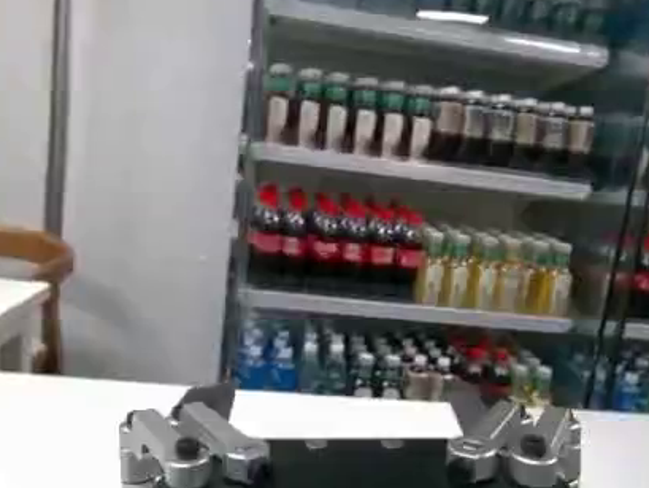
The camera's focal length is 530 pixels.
Need depth of the spot at <314, 29> from the camera. 4.5 feet.
In this picture, how far from the camera is the spot at <291, 304>? 4.2 feet.
Which is closest to the camera between the spot at <456, 374> and the spot at <413, 78>? The spot at <456, 374>.
Depth order question: does the spot at <616, 131> come after the spot at <215, 51> going away from the camera? Return a boolean. False
